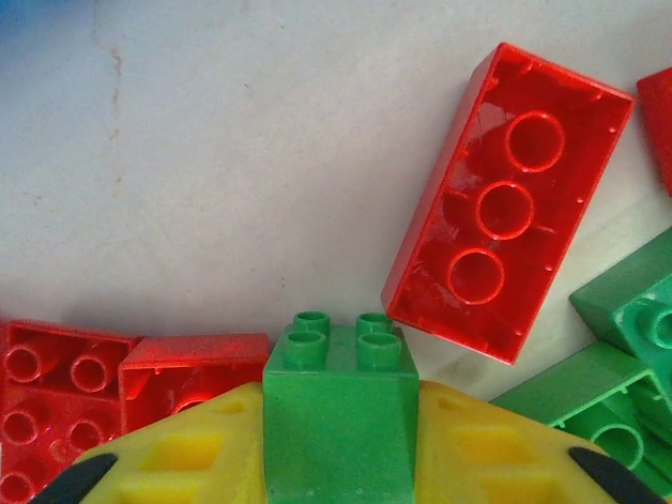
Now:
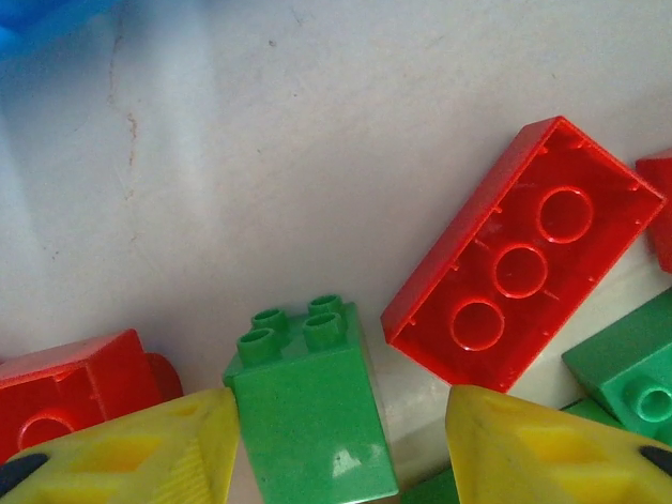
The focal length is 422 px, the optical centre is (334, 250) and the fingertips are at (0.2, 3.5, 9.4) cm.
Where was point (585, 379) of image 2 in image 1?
[595, 318]
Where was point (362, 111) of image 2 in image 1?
[350, 43]
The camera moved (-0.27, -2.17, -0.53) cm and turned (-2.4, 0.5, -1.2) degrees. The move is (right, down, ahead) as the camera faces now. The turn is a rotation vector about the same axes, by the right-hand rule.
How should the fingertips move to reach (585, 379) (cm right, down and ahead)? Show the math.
Same point in image 1: (595, 318)
Lens distortion: small
Without the rotation = (595, 318) rotated by (2.4, -0.5, 1.2) degrees = (587, 305)
Parallax in y = 305 − 379 = -74 px
Pixels from centre = 305 − 250 = 55 px
Depth = (focal length × move down − pixels from centre × move ahead) ÷ parallax = (422 × (-2.17) − 55 × (-0.53)) ÷ (-74) = (-915.74 − (-29.15)) ÷ (-74) = -886.59 ÷ (-74) = 12.0 cm
Right of the camera = (x − centre x) × depth ÷ focal length = (585 − 334) × 12.0 ÷ 422 = 7.1 cm
Down from the camera = (y − centre y) × depth ÷ focal length = (379 − 250) × 12.0 ÷ 422 = 3.7 cm
Offset = (right, down, depth) − fingertips = (7.1, 3.7, 12.0) − (0.2, 3.5, 9.4) = (6.9, 0.2, 2.6) cm
Is that point where the fingertips would close? no
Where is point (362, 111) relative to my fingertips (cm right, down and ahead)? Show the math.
Same point in image 1: (350, 43)
Lens distortion: small
Without the rotation = (350, 43) rotated by (2.4, -0.5, 1.2) degrees = (351, 21)
Parallax in y = 21 − 111 = -90 px
Pixels from centre = 21 − 250 = -229 px
Depth = (focal length × move down − pixels from centre × move ahead) ÷ parallax = (422 × (-2.17) − (-229) × (-0.53)) ÷ (-90) = (-915.74 − 121.37) ÷ (-90) = -1037.11 ÷ (-90) = 11.5 cm
Right of the camera = (x − centre x) × depth ÷ focal length = (362 − 334) × 11.5 ÷ 422 = 0.8 cm
Down from the camera = (y − centre y) × depth ÷ focal length = (111 − 250) × 11.5 ÷ 422 = -3.8 cm
Offset = (right, down, depth) − fingertips = (0.8, -3.8, 11.5) − (0.2, 3.5, 9.4) = (0.6, -7.3, 2.1) cm
Is that point where the fingertips would close? no
